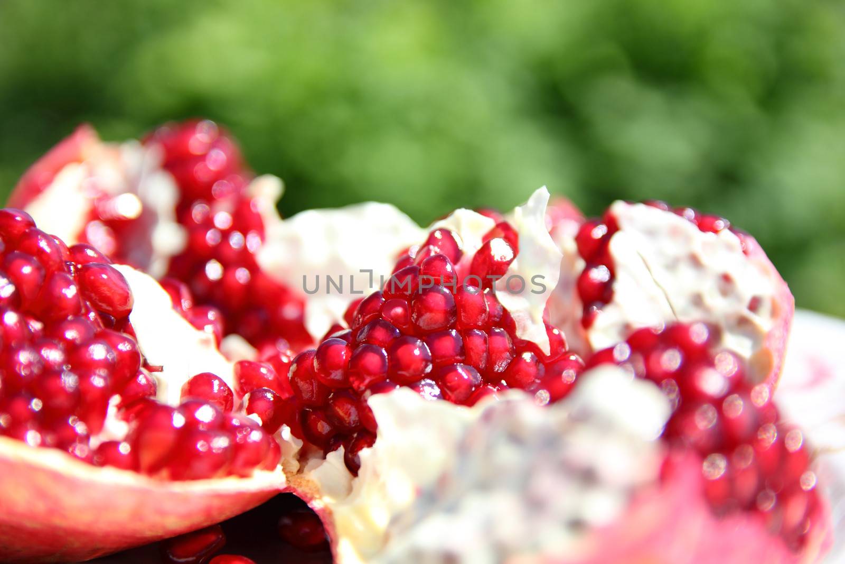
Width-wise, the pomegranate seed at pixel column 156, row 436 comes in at eight millimetres.
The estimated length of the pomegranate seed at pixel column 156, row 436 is twelve millimetres.
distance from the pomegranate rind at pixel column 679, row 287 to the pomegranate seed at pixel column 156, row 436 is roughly one hundred four millimetres
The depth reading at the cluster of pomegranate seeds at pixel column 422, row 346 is two hundred twenty-six millimetres.
